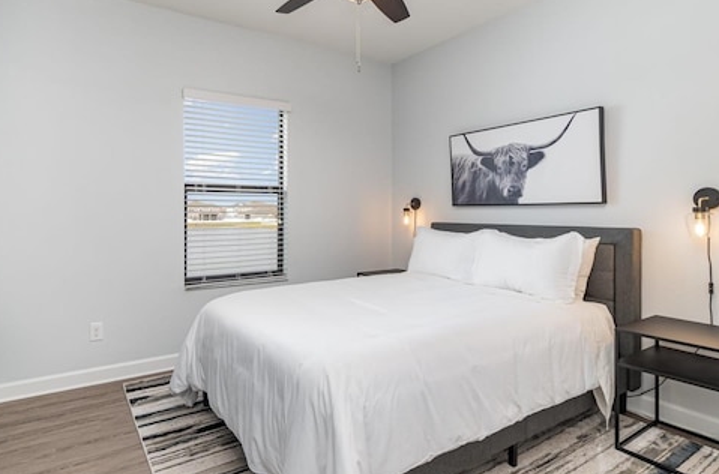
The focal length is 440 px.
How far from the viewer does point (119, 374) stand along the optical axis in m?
3.13

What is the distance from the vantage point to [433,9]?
128 inches

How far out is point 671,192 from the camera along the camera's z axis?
2570 mm

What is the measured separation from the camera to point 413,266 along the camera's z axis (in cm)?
354

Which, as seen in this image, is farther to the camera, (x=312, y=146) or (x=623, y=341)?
(x=312, y=146)

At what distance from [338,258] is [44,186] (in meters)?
2.43

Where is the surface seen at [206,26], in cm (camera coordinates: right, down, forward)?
(-123, -169, 335)

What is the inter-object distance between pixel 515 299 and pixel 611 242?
733 millimetres

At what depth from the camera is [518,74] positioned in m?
3.32

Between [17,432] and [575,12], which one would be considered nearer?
[17,432]

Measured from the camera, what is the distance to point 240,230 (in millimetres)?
3661

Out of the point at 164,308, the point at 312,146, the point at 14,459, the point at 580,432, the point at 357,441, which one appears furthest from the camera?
the point at 312,146

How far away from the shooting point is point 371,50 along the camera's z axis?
409 cm

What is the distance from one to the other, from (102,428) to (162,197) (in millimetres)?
1597

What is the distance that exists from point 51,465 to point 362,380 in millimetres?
1669

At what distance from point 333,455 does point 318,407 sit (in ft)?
0.50

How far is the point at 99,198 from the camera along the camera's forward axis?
3011 millimetres

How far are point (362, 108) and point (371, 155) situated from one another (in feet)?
1.55

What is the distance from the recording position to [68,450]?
2.22 metres

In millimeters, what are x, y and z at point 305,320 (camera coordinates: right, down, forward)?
(-259, 388, 2078)

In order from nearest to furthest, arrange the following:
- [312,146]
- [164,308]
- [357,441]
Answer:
[357,441] → [164,308] → [312,146]

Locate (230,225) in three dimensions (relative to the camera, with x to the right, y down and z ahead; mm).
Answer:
(-1087, -100, 3611)

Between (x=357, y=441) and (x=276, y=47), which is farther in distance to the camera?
(x=276, y=47)
